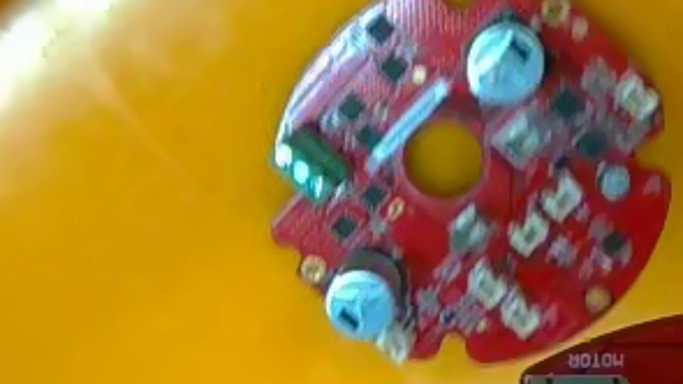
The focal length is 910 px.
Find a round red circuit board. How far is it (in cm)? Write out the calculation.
Pixel: (538, 246)
Edge pixels: (332, 44), (613, 299)
Size in pixels = sqrt((613 - 332)^2 + (299 - 44)^2) = 379 px
True size ≈ 8.9 cm
Distance from the camera = focal length * true size / size in pixels = 910 * 8.9 / 379 = 21.4 cm
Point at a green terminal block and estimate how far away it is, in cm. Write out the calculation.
Pixel: (306, 163)
Edge pixels: (284, 137), (336, 189)
Size in pixels = sqrt((336 - 284)^2 + (189 - 137)^2) = 74 px
True size ≈ 1.7 cm
Distance from the camera = focal length * true size / size in pixels = 910 * 1.7 / 74 = 20.9 cm
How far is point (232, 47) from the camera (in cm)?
20.7
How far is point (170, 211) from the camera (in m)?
0.222
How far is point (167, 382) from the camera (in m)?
0.242
